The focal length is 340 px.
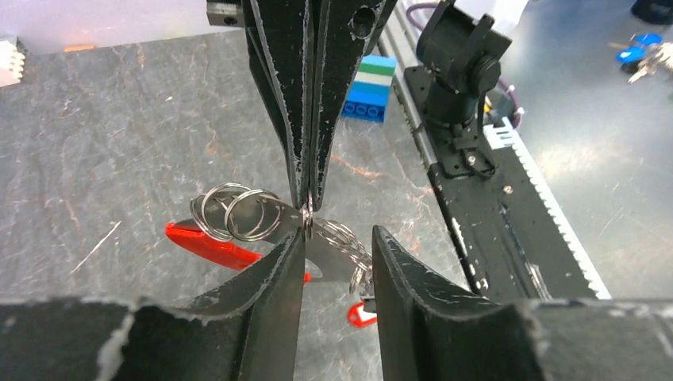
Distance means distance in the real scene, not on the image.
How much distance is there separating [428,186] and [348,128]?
0.440 ft

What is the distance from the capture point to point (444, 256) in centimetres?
36.9

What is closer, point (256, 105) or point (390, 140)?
point (390, 140)

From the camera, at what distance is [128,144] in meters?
0.46

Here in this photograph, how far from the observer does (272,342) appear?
79 millimetres

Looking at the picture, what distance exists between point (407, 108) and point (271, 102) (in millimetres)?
357

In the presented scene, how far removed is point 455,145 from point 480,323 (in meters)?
0.41

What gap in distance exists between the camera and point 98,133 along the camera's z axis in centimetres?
46.5

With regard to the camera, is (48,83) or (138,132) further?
(48,83)

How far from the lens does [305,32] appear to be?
0.360ft

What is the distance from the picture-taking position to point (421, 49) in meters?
0.38

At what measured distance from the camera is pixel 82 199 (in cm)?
41.1

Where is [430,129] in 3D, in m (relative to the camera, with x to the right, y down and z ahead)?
(0.115, -0.081, 0.447)

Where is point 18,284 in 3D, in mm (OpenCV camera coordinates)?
(-339, 97, 357)

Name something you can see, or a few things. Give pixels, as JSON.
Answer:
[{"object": "long red tag", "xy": [209, 242]}]

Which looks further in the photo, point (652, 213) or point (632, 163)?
point (632, 163)

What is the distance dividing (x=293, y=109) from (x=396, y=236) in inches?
11.10

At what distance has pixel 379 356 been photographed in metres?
0.32
